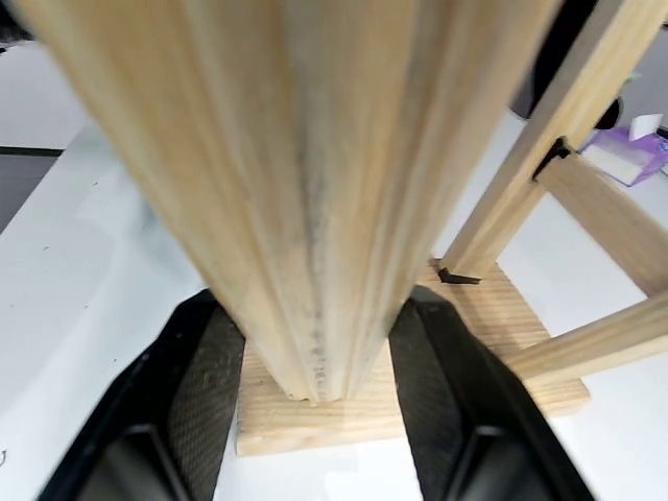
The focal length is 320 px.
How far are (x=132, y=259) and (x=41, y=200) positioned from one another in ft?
0.384

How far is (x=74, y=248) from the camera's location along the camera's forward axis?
0.835ft

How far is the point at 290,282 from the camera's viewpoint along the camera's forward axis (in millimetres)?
62

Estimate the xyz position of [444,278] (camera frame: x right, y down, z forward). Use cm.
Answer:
(9.7, 0.8, 26.1)

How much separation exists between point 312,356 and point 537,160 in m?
0.187

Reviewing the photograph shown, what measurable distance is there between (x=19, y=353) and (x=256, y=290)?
22.5 centimetres

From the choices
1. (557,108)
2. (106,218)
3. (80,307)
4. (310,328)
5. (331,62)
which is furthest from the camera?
(106,218)

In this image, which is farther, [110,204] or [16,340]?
[110,204]

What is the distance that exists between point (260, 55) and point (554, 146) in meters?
0.206

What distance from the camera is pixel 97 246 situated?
0.259 meters

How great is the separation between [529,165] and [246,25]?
0.206 metres

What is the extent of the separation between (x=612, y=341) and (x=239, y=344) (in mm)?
171

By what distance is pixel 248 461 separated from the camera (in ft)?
0.563

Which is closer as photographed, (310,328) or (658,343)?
(310,328)

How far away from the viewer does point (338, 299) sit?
0.221 feet

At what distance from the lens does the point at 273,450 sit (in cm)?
17.1

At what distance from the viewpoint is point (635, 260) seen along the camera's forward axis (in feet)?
0.488

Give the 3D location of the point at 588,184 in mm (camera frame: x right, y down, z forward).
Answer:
(141, -46, 171)

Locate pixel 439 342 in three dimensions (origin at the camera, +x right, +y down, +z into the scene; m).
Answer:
(0.023, 0.015, 0.064)

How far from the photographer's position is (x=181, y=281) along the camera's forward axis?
0.816ft

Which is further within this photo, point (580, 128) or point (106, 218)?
point (106, 218)

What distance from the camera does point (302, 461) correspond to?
175 mm

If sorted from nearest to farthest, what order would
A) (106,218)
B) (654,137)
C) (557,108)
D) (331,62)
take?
(331,62), (557,108), (106,218), (654,137)
